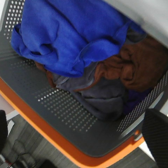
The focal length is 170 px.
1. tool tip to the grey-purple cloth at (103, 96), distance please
29.6 cm in a straight line.
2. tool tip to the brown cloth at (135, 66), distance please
30.0 cm in a straight line.
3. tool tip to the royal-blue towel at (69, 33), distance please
29.0 cm in a straight line.
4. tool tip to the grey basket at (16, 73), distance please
33.8 cm in a straight line.
